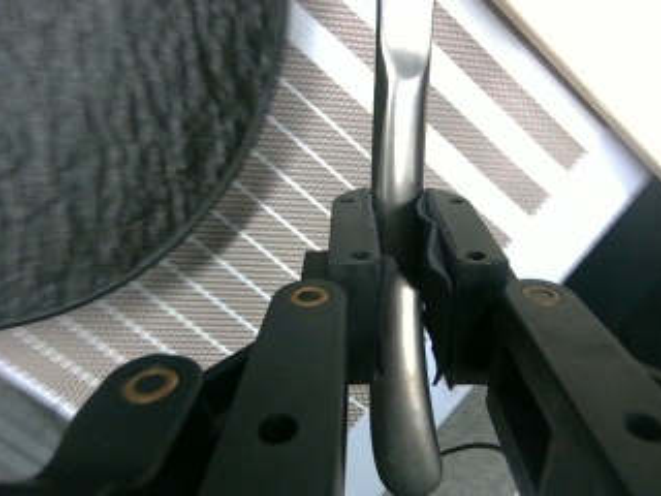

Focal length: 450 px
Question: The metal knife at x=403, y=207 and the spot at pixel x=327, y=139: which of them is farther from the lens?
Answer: the spot at pixel x=327, y=139

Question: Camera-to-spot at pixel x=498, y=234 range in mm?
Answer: 173 mm

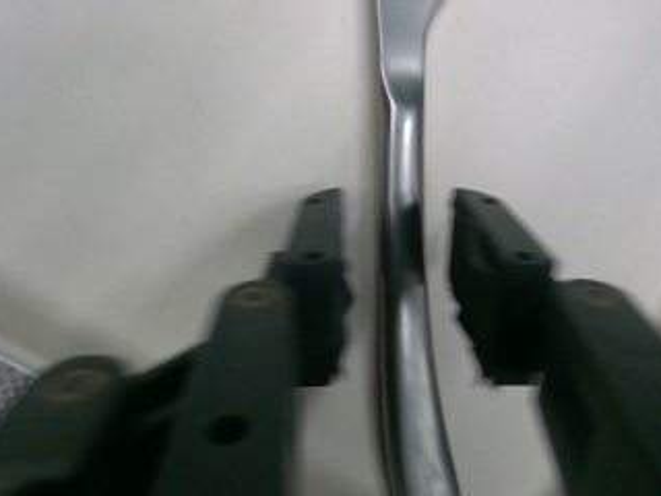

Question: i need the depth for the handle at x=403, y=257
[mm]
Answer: 102 mm

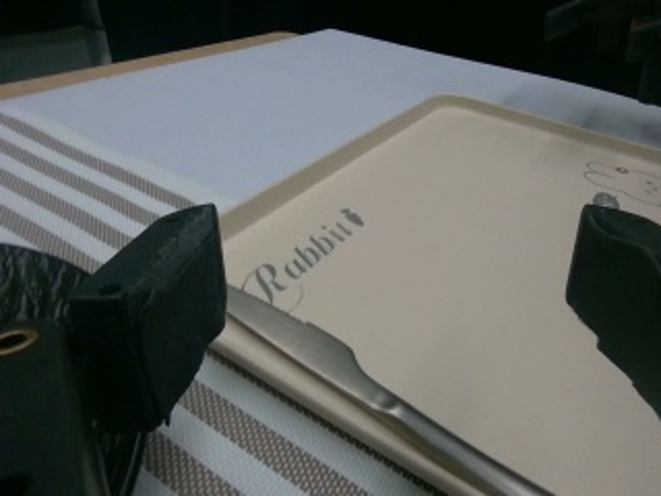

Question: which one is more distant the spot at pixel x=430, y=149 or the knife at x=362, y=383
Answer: the spot at pixel x=430, y=149

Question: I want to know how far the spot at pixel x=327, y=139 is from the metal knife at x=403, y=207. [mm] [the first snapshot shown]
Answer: 70 mm

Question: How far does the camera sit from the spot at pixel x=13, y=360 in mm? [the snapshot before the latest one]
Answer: 99 mm

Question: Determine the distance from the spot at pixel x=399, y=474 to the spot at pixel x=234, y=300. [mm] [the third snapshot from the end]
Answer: 96 mm

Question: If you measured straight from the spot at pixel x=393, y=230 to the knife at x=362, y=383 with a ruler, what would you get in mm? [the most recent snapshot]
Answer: 116 mm

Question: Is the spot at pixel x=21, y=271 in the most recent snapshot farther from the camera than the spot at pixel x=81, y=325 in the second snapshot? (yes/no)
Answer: yes

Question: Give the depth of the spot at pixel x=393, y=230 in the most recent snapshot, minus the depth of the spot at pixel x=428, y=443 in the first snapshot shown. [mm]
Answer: 176 mm

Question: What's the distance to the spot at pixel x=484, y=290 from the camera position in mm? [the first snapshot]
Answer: 78 mm

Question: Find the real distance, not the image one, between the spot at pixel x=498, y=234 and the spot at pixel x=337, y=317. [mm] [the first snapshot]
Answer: 122 mm

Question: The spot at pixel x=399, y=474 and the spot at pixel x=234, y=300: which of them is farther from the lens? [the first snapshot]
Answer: the spot at pixel x=234, y=300

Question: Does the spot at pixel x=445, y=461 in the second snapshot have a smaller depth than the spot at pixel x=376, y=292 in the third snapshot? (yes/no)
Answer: yes

